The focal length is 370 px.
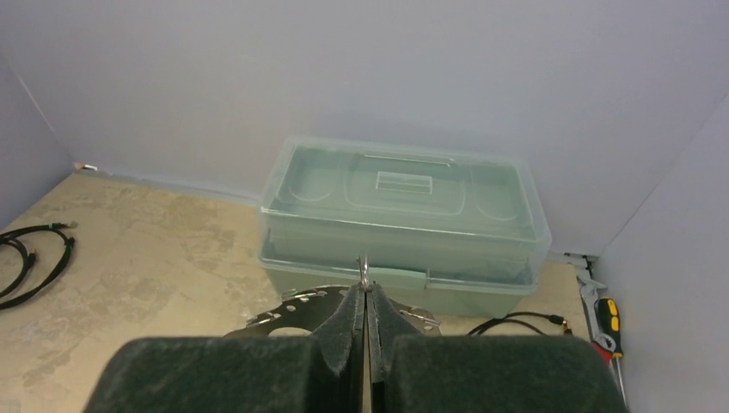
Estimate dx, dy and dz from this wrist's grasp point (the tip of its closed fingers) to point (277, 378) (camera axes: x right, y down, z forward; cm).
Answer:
(-0.7, -1.1, -11.5)

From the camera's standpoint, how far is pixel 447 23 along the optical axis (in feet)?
1.678

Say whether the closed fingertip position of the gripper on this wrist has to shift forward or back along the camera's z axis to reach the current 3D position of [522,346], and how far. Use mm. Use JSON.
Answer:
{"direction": "back", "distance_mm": 114}

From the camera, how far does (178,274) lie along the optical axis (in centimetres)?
66.9

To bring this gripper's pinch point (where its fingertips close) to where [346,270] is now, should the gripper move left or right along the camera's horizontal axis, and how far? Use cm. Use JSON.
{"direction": "left", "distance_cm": 3.6}

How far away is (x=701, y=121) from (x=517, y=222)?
0.314 metres

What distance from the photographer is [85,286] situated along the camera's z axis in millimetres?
640

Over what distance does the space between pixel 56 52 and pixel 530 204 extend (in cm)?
85.7

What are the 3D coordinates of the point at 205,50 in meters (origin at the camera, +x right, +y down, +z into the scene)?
(-0.273, -0.265, 0.608)

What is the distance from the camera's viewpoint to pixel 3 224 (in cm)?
72.9

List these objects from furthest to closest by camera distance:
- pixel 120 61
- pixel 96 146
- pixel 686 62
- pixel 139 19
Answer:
1. pixel 96 146
2. pixel 120 61
3. pixel 139 19
4. pixel 686 62

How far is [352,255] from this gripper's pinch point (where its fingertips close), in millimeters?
404

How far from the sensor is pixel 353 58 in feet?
1.870

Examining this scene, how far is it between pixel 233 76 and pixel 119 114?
0.292 meters

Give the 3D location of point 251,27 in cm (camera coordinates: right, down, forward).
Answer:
(-18.4, -28.2, 56.9)

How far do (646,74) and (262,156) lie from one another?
641 mm

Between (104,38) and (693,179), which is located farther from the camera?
(104,38)

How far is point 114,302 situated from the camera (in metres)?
0.622

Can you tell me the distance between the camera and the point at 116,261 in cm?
68.0

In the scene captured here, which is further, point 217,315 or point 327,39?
point 217,315

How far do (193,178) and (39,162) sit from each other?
325 mm

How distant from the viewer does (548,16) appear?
1.579 feet

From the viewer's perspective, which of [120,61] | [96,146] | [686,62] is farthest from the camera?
[96,146]

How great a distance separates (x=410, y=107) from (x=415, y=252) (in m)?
0.239

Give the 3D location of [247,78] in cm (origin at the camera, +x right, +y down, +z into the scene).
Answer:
(-21.1, -22.5, 62.9)

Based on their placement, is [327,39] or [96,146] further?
[96,146]

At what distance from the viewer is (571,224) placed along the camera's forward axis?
0.708 metres
